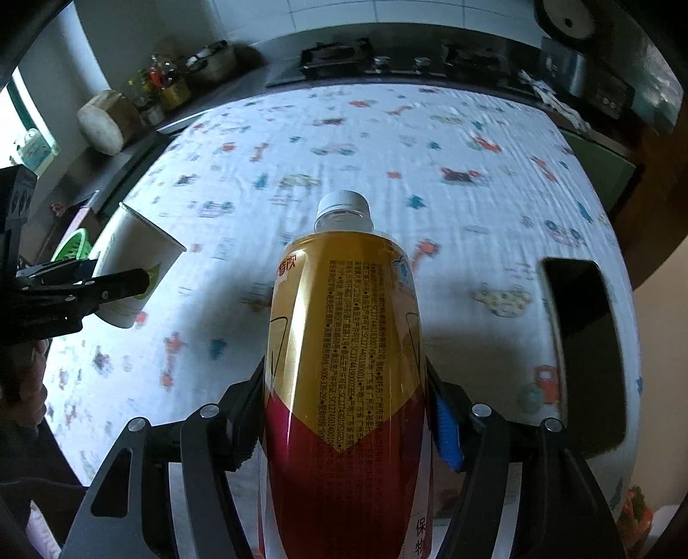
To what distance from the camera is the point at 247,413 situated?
0.07m

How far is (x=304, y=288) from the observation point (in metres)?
0.09

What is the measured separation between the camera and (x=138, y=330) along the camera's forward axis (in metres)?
0.21

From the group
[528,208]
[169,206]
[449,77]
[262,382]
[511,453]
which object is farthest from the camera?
[449,77]

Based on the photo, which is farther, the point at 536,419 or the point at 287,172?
the point at 287,172

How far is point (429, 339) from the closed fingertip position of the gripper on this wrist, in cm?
7.0

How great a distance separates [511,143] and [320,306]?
14.01 inches

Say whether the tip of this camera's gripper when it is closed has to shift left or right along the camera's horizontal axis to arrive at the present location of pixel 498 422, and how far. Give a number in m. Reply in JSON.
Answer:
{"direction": "right", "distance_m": 0.045}

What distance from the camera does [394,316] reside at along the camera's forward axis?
0.283ft

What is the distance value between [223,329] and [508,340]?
217 millimetres

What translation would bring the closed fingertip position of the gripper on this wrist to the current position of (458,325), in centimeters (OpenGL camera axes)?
(7.8, 1.4, -4.0)

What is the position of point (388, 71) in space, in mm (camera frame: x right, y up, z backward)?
(117, 571, -497)

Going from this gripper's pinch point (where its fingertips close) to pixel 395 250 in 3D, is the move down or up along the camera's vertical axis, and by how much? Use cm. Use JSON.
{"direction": "up", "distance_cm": 5.3}

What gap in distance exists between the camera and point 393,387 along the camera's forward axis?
0.07m

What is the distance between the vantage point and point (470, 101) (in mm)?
332

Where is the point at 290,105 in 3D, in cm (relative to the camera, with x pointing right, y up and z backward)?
(-9.8, 34.7, -39.6)

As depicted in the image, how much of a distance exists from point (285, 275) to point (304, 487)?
74 mm

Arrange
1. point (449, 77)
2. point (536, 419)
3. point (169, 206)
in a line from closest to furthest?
point (536, 419)
point (169, 206)
point (449, 77)

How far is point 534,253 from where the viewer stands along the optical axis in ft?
0.60

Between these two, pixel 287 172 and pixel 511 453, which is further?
pixel 287 172

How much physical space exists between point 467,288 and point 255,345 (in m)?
0.16

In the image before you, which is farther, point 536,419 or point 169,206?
point 169,206

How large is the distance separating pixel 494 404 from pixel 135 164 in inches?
40.48

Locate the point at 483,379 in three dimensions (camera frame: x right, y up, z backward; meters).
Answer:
(0.092, -0.056, -0.150)

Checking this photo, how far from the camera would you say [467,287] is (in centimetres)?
18.1

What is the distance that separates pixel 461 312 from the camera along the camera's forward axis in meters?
0.17

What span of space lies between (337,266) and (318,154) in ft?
0.82
